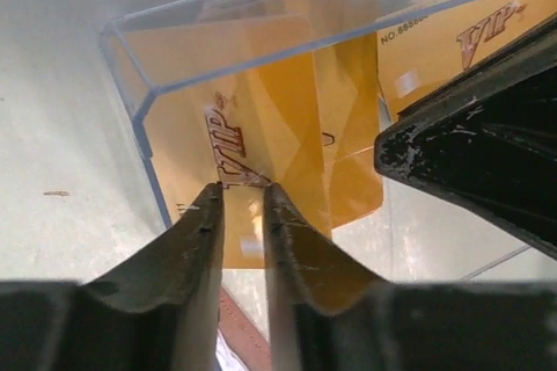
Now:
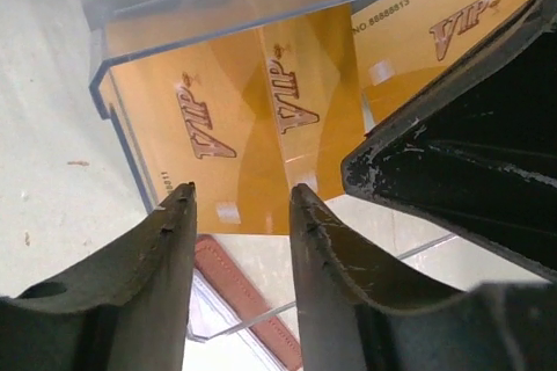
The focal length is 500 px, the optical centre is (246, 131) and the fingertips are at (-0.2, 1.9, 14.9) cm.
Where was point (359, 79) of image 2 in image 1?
[382, 93]
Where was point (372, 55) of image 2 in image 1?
[398, 66]
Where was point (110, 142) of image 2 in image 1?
[97, 168]
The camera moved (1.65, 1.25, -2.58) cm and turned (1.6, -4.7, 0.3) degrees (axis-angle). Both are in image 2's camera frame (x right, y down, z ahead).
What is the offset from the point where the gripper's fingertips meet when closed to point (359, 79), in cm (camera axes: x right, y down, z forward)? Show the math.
In image 1: (382, 93)
Lens distortion: small
With the camera's turn undone = (382, 93) rotated by (-1.6, 4.7, -0.3) degrees = (427, 105)
Shift in x = 427 - 359 = 68 px
Pixels from centre = 427 - 246 = 181 px
Depth = (focal length × move right - pixels from centre × move ahead) / shift = (500 × 1.65 - 181 × (-2.58)) / 68 = (825 - (-466.98)) / 68 = 1291.98 / 68 = 19.0 cm
Right of the camera = (x - centre x) × depth / focal length = (359 - 246) × 19.0 / 500 = 4.3 cm
Down from the camera = (y - centre y) × depth / focal length = (79 - 131) × 19.0 / 500 = -2.0 cm
Offset = (right, down, depth) - fingertips = (4.3, -2.0, 19.0) - (-0.2, 1.9, 14.9) = (4.5, -3.9, 4.1) cm
Between the fingers? no
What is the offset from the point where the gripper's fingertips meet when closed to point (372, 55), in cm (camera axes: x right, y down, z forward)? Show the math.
In image 1: (398, 66)
Lens distortion: small
With the camera's turn undone = (398, 66) rotated by (-1.6, 4.7, -0.3) degrees = (443, 78)
Shift in x = 443 - 372 = 71 px
Pixels from centre = 443 - 246 = 197 px
Depth = (focal length × move right - pixels from centre × move ahead) / shift = (500 × 1.65 - 197 × (-2.58)) / 71 = (825 - (-508.26)) / 71 = 1333.26 / 71 = 18.8 cm
Right of the camera = (x - centre x) × depth / focal length = (372 - 246) × 18.8 / 500 = 4.7 cm
Down from the camera = (y - centre y) × depth / focal length = (55 - 131) × 18.8 / 500 = -2.9 cm
Offset = (right, down, depth) - fingertips = (4.7, -2.9, 18.8) - (-0.2, 1.9, 14.9) = (4.9, -4.8, 3.9) cm
Between the fingers? no
